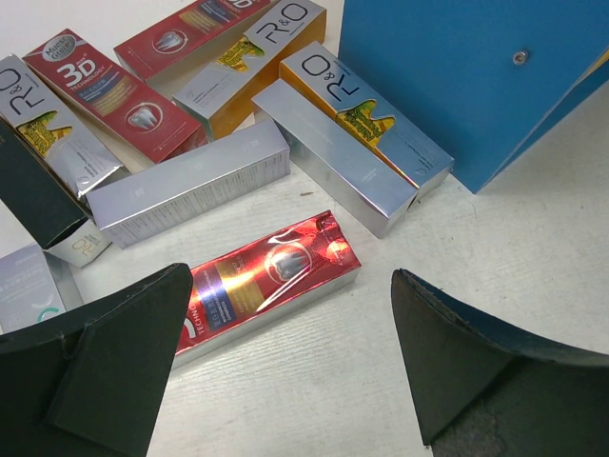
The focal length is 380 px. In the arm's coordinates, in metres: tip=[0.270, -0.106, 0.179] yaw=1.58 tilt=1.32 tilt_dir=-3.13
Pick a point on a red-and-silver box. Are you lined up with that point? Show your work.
Red-and-silver box: pixel (248, 288)
Where the gripper would land if lowered straight down: (294, 341)
Gap right in the picture ≈ -0.034 m
Gap up in the picture ≈ 0.031 m
Picture right, in the arm's axes = (cos(yaw), sin(yaw)) = (cos(1.58), sin(1.58)) = (-0.009, 1.000)
Picture up, in the arm's axes = (-sin(yaw), cos(yaw)) = (-1.000, -0.009)
Move = gap right × picture right + gap up × picture up = -0.034 × (-0.009, 1.000) + 0.031 × (-1.000, -0.009) = (-0.031, -0.034) m
Target = tip + move = (0.270, -0.106) + (-0.031, -0.034) = (0.239, -0.140) m
Length of the move = √((-0.031)² + (-0.034)²) = 0.046 m
Lined up (within 0.02 m)? 0.046 ≥ 0.02, so no
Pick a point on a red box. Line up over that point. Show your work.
Red box: pixel (77, 70)
Where the gripper would land if lowered straight down: (294, 341)
Gap right in the picture ≈ -0.217 m
Gap up in the picture ≈ 0.243 m
Picture right, in the arm's axes = (cos(yaw), sin(yaw)) = (cos(1.58), sin(1.58)) = (-0.009, 1.000)
Picture up, in the arm's axes = (-sin(yaw), cos(yaw)) = (-1.000, -0.009)
Move = gap right × picture right + gap up × picture up = -0.217 × (-0.009, 1.000) + 0.243 × (-1.000, -0.009) = (-0.241, -0.219) m
Target = tip + move = (0.270, -0.106) + (-0.241, -0.219) = (0.029, -0.325) m
Length of the move = √((-0.241)² + (-0.219)²) = 0.326 m
Lined up before moving (within 0.02 m)? 0.326 ≥ 0.02, so no
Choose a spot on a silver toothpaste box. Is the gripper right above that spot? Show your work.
Silver toothpaste box: pixel (157, 199)
Where the gripper would land if lowered straight down: (294, 341)
Gap right in the picture ≈ -0.112 m
Gap up in the picture ≈ 0.101 m
Picture right, in the arm's axes = (cos(yaw), sin(yaw)) = (cos(1.58), sin(1.58)) = (-0.009, 1.000)
Picture up, in the arm's axes = (-sin(yaw), cos(yaw)) = (-1.000, -0.009)
Move = gap right × picture right + gap up × picture up = -0.112 × (-0.009, 1.000) + 0.101 × (-1.000, -0.009) = (-0.100, -0.113) m
Target = tip + move = (0.270, -0.106) + (-0.100, -0.113) = (0.170, -0.219) m
Length of the move = √((-0.100)² + (-0.113)²) = 0.151 m
Lined up (within 0.02 m)? 0.151 ≥ 0.02, so no
